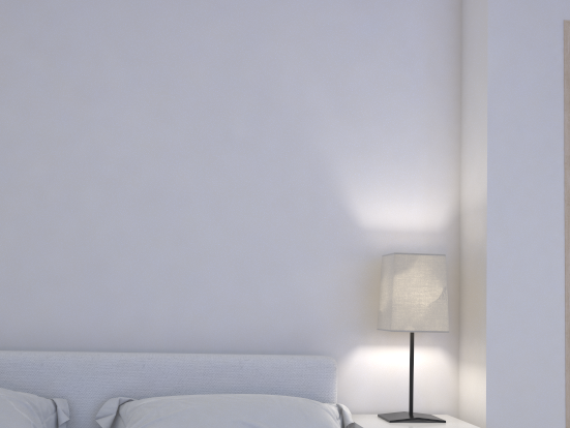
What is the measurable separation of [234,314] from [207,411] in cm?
56

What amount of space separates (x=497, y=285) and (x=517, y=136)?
1.77 ft

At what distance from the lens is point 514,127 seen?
3.24 metres

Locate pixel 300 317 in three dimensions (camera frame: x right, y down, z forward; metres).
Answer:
(0.06, 0.38, 3.38)

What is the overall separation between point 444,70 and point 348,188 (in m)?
0.61

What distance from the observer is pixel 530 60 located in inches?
129

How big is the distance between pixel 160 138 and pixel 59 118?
1.20 ft

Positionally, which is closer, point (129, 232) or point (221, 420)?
point (221, 420)

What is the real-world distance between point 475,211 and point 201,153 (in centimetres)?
103

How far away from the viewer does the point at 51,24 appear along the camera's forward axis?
3364 mm

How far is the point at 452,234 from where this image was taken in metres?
3.49

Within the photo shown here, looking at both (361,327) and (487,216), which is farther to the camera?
(361,327)

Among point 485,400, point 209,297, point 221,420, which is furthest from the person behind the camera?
point 209,297

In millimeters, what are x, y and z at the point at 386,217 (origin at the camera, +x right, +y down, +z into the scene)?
(385, 14, 3459)

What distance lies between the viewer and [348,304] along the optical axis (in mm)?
3409

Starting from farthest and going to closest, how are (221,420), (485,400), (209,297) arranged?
(209,297) → (485,400) → (221,420)

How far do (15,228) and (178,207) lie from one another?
573mm

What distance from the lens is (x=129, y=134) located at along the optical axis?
336 centimetres

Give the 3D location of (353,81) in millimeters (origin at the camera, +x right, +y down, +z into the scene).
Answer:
(262, -509, 3492)

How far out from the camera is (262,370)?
3.17m

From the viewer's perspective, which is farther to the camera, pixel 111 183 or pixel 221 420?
pixel 111 183

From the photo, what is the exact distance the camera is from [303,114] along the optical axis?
3.46 meters

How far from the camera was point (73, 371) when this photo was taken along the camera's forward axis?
309cm
